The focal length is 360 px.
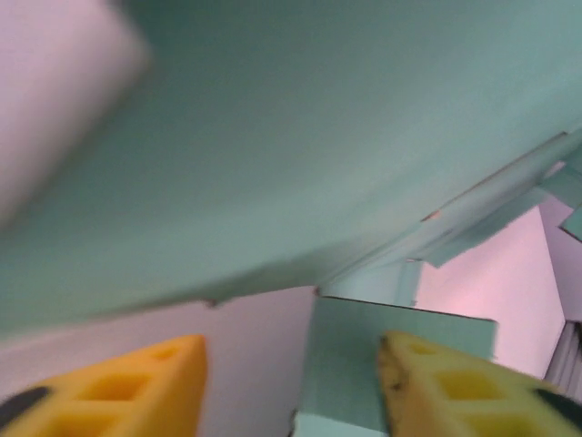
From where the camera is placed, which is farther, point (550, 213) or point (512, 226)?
point (550, 213)

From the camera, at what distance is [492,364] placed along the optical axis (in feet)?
0.234

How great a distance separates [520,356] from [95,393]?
1.645 ft

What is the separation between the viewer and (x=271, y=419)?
0.167m

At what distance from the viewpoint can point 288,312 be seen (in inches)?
7.24

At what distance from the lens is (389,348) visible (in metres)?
0.084

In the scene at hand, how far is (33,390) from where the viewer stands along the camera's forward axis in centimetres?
6.5

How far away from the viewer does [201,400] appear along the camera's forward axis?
89 millimetres

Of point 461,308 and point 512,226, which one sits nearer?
point 461,308

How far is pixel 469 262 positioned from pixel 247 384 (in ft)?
0.940

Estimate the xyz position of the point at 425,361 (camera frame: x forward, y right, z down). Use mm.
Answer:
(73, 28, 30)

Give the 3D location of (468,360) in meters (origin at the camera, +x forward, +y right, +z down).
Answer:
(0.073, 0.037, 0.029)

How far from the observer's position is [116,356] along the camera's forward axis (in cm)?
12.6

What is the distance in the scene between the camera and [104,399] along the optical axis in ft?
0.236

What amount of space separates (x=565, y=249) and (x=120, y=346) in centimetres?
74.8

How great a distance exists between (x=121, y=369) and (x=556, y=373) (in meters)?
0.655

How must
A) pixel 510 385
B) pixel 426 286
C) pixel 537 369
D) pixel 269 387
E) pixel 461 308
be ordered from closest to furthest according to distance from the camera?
pixel 510 385
pixel 269 387
pixel 426 286
pixel 461 308
pixel 537 369

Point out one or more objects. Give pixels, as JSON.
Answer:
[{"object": "teal panel", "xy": [300, 155]}]
